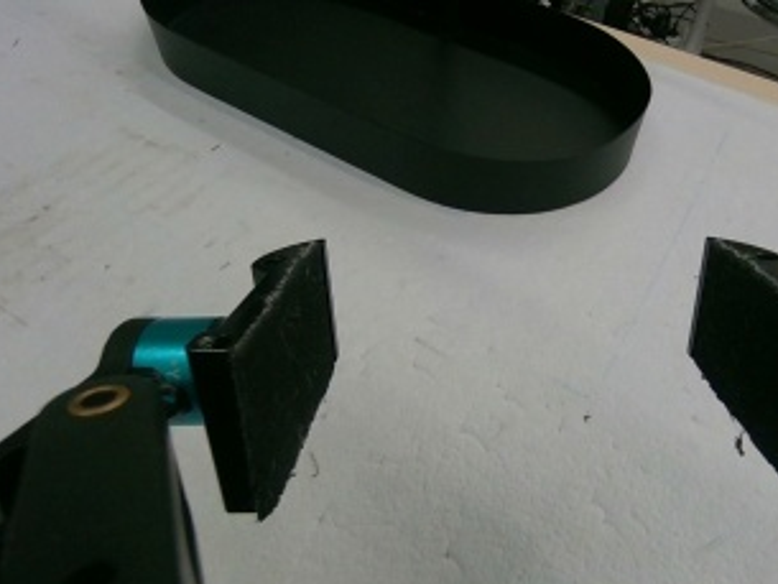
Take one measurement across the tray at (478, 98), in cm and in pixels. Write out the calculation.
Physical size ≈ 20.6 cm
Opposite edges: (241, 107), (644, 107)
Size in the image = 644 - 241 = 403 px
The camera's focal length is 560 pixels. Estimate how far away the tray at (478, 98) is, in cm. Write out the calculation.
Distance from the camera = focal length * physical size / size in the image = 560 * 20.6 / 403 = 28.6 cm
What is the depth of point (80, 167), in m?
0.250
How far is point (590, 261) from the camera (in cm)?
23.4
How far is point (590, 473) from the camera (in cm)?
17.3
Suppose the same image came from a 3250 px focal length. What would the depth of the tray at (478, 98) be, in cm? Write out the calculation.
Distance from the camera = focal length * physical size / size in the image = 3250 * 20.6 / 403 = 166.1 cm
